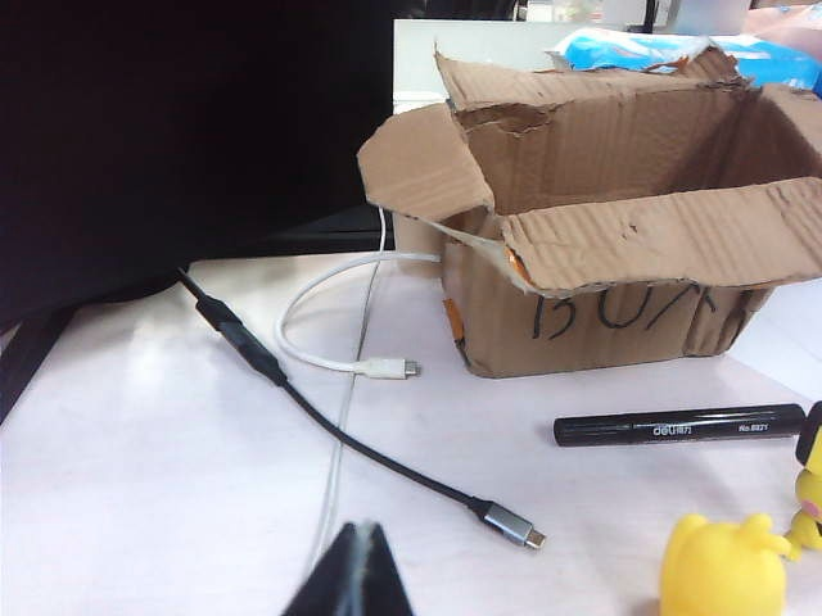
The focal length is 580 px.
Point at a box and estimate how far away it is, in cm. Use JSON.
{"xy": [623, 212], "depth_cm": 27.0}
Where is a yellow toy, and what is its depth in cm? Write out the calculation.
Position in the image: (723, 570)
Edges: (663, 565), (782, 565)
Size in the image = 782 − 663 = 119 px
True size ≈ 4.2 cm
Distance = focal length × true size ÷ size in the image = 580 × 4.2 ÷ 119 = 20.5 cm
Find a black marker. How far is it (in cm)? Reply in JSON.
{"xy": [775, 420], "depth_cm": 32.0}
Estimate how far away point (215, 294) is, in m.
0.440
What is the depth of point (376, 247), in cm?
51.4
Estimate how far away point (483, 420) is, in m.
0.333
